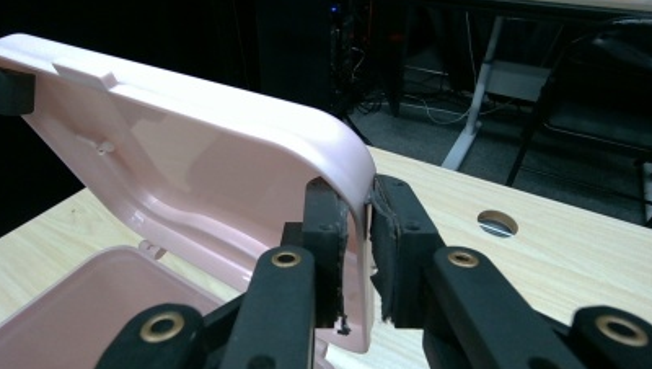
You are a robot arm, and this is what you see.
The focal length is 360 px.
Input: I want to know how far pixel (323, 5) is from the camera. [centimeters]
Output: Roughly 143.9 centimeters.
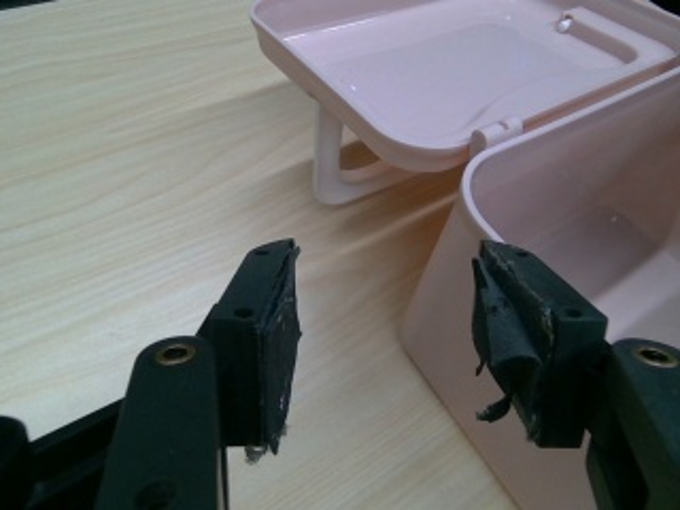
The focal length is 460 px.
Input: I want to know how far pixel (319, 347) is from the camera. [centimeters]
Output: Roughly 25.6 centimeters.
